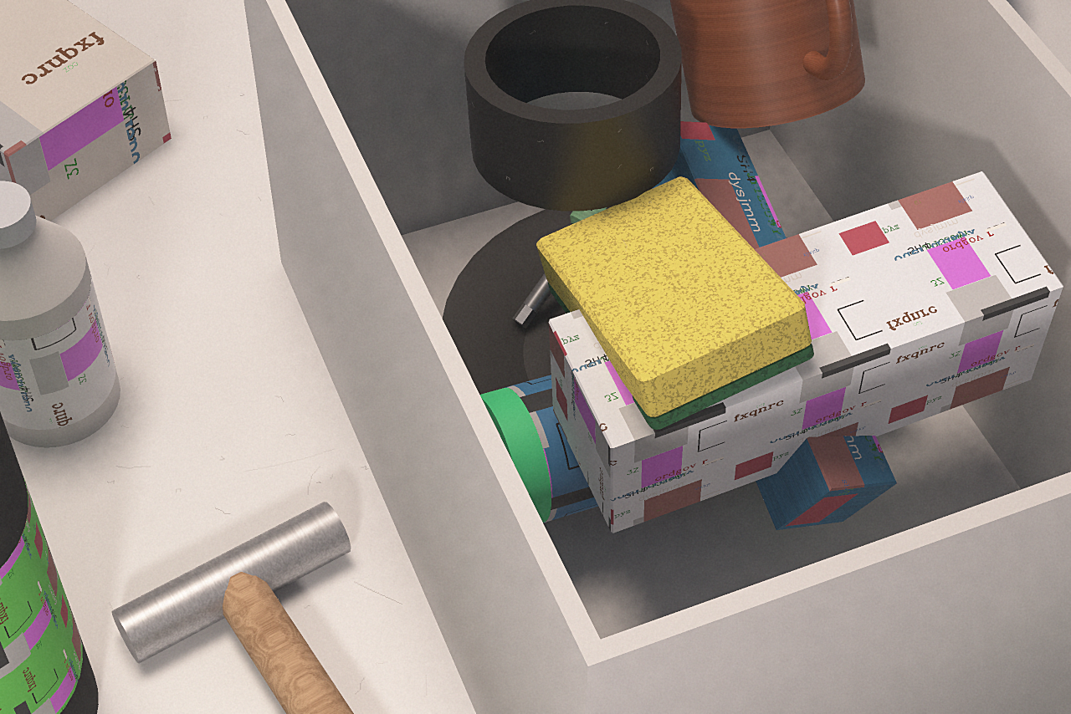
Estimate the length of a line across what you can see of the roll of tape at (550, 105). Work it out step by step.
Physical size ≈ 9.1 cm
Opposite edges: (468, 105), (680, 105)
Size in pixels = 680 - 468 = 212 px
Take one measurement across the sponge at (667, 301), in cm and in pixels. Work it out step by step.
Physical size ≈ 7.5 cm
Opposite edges: (596, 335), (762, 258)
Size in pixels = √((762 - 596)² + (335 - 258)²) = 183 px
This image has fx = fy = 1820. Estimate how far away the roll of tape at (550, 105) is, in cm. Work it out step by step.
Depth = focal length × physical size / size in pixels = 1820 × 9.1 / 212 = 78.1 cm
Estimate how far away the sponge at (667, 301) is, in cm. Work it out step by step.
Depth = focal length × physical size / size in pixels = 1820 × 7.5 / 183 = 74.6 cm
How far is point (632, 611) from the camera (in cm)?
84.7
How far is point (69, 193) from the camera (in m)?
1.00
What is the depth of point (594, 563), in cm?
86.4
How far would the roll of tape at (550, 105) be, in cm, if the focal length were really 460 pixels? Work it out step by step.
Depth = focal length × physical size / size in pixels = 460 × 9.1 / 212 = 19.7 cm
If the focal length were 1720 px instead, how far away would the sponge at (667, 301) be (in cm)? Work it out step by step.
Depth = focal length × physical size / size in pixels = 1720 × 7.5 / 183 = 70.5 cm
